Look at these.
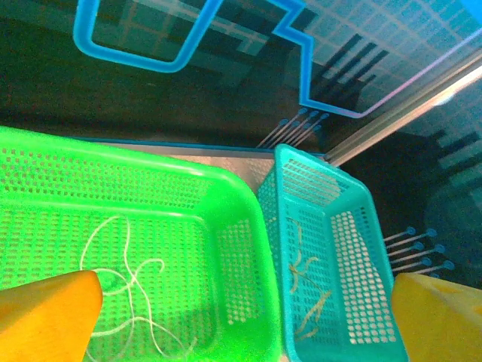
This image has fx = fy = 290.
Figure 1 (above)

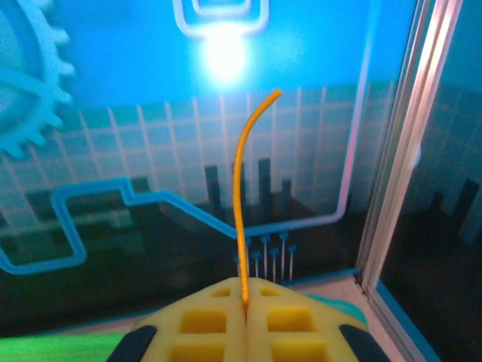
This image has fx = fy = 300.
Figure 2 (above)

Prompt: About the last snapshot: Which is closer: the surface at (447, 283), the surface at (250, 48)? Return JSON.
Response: {"value": "surface at (250, 48)"}

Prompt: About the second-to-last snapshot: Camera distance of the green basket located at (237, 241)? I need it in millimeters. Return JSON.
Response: {"value_mm": 427}

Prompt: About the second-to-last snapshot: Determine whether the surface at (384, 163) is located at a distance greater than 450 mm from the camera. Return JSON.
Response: {"value": true}

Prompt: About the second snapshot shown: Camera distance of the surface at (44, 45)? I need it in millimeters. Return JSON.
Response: {"value_mm": 335}

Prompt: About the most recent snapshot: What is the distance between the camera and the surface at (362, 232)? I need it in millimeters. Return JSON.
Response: {"value_mm": 603}

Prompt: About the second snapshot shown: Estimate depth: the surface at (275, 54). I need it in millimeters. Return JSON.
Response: {"value_mm": 389}

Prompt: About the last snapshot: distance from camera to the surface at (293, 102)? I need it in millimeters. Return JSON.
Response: {"value_mm": 430}

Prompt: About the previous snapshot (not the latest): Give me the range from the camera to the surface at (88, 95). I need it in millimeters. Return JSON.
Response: {"value_mm": 379}

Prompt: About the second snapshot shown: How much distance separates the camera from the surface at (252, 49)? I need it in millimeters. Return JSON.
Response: {"value_mm": 381}

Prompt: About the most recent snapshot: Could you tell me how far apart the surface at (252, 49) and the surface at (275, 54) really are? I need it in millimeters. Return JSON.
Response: {"value_mm": 31}

